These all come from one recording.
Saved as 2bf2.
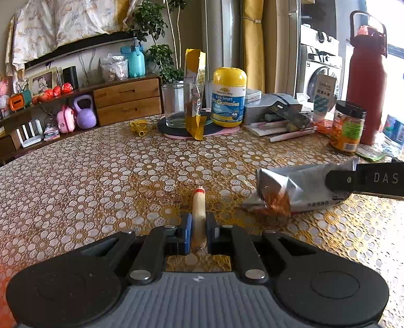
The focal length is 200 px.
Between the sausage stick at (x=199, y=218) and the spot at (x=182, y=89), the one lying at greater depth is the spot at (x=182, y=89).
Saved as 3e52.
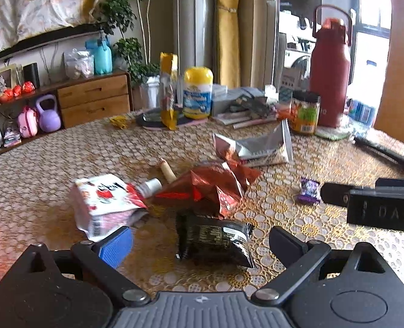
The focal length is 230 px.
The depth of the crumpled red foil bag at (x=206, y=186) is 21.2 centimetres.
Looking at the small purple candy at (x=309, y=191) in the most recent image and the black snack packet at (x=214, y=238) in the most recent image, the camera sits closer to the black snack packet.
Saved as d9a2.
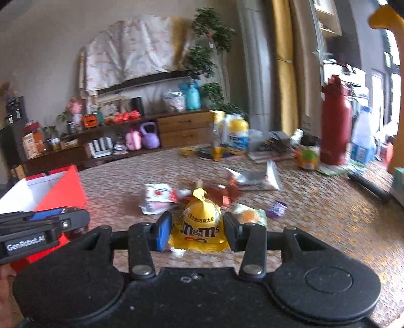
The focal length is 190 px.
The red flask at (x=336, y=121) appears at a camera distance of 39.7 centimetres.
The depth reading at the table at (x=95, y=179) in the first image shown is 23.1 centimetres.
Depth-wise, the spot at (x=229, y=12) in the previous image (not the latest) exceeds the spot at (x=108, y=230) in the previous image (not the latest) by 108.7 centimetres.
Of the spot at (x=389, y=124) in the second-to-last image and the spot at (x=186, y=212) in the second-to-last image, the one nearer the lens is the spot at (x=186, y=212) in the second-to-last image.
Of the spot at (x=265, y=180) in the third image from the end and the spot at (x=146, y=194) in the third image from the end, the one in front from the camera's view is the spot at (x=265, y=180) in the third image from the end.
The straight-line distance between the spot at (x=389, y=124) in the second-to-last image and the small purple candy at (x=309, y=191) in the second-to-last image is 68.6 centimetres.
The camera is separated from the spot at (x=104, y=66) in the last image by 155.4 centimetres.
